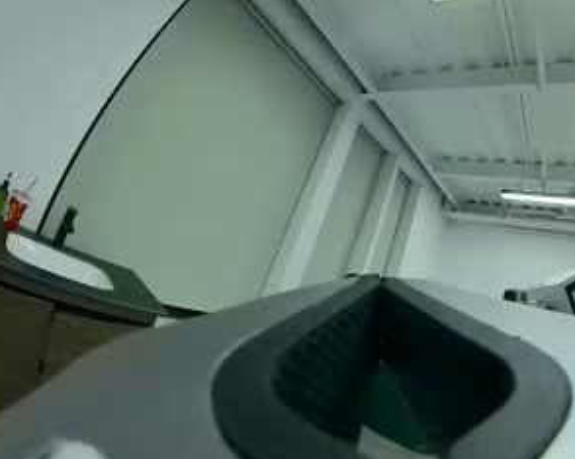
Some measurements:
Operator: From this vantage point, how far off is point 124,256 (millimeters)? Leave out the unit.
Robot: 1672
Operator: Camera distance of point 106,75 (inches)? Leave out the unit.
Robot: 48.5
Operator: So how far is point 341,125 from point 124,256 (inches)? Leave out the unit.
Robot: 72.2
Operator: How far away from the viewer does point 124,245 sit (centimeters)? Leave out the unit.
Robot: 165.9
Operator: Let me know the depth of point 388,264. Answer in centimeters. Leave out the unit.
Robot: 357.0
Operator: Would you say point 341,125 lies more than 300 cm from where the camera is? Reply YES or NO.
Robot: NO
